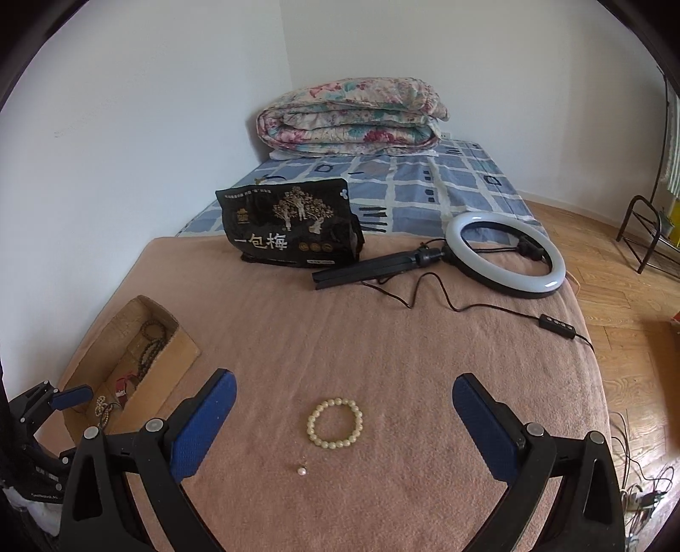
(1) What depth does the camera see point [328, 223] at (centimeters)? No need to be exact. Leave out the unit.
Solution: 37
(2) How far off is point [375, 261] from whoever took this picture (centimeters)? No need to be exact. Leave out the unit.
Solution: 40
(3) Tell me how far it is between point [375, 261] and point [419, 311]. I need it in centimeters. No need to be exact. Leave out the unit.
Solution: 10
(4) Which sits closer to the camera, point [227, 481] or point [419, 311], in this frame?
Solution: point [227, 481]
